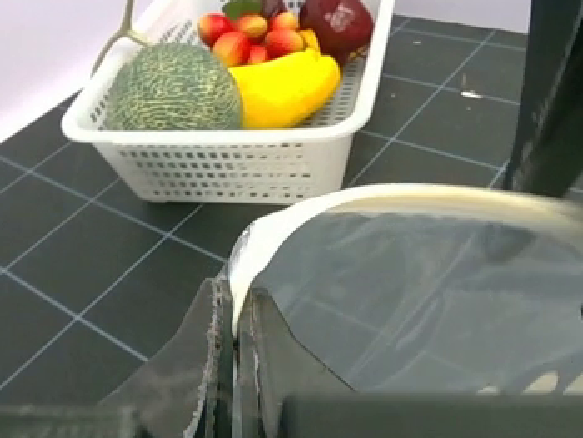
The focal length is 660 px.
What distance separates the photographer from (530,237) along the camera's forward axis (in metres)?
0.20

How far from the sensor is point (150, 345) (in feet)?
1.58

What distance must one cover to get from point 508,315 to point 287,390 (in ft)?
0.52

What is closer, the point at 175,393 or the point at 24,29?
the point at 175,393

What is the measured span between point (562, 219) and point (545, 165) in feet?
0.06

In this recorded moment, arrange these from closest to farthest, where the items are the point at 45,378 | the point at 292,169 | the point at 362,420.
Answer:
the point at 362,420 → the point at 45,378 → the point at 292,169

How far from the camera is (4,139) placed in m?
0.74

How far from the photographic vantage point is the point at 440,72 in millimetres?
716

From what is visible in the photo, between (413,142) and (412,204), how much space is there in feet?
1.53

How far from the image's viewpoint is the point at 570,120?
0.20 metres

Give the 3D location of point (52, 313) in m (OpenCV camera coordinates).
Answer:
(-0.195, 0.077, 0.520)

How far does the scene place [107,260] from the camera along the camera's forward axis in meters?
0.56

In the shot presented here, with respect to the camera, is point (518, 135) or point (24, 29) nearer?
point (518, 135)

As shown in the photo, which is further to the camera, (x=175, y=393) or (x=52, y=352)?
(x=52, y=352)

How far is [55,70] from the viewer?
2.616ft

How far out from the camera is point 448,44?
76.1 cm

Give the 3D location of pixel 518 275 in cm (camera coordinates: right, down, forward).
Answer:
(7.2, 1.8, 21.3)

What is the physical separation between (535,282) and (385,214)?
0.244ft

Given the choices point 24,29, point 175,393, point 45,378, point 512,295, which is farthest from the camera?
point 24,29

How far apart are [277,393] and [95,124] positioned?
527 millimetres

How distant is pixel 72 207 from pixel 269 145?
23.4cm

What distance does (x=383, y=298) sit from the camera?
0.649ft

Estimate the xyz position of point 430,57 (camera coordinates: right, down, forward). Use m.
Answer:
(0.155, -0.181, 0.744)
